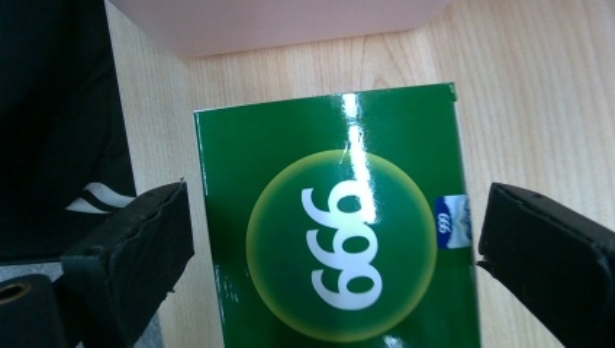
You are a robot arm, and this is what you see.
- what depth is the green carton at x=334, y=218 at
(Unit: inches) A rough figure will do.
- Somewhere near 3 in.
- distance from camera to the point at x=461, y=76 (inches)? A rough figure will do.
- Roughly 7 in from the viewpoint.
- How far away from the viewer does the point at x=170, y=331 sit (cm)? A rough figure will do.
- The point at x=170, y=331 sits about 17 cm away.
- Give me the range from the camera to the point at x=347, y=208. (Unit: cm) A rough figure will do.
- It's 9 cm away.
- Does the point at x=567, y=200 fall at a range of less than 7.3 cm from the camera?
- No
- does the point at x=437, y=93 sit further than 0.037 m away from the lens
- Yes
